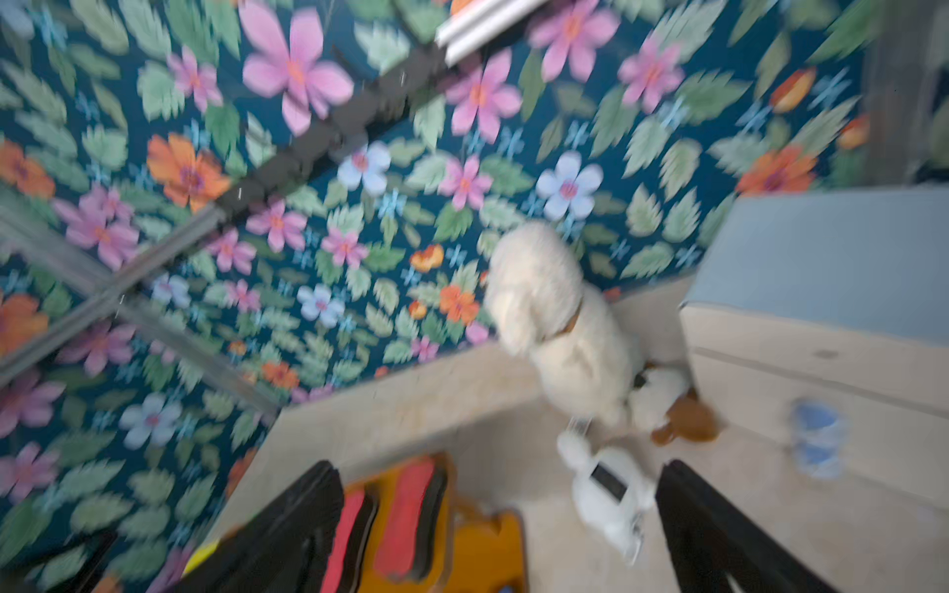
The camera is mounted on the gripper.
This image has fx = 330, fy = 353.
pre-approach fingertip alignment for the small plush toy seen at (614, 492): Right 11 cm, down 21 cm
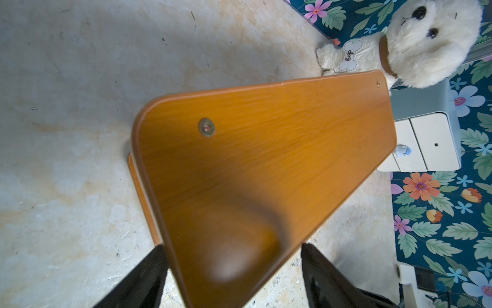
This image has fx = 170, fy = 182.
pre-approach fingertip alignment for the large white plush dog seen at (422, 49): Right 30 cm, up 11 cm
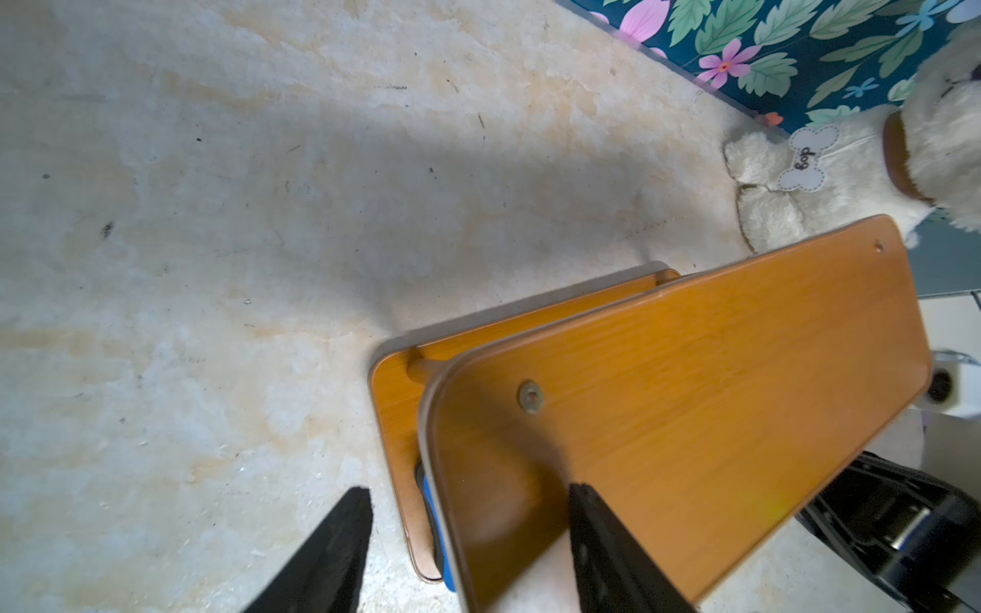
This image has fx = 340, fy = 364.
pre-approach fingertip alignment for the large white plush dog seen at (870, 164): Right 35 cm, up 6 cm
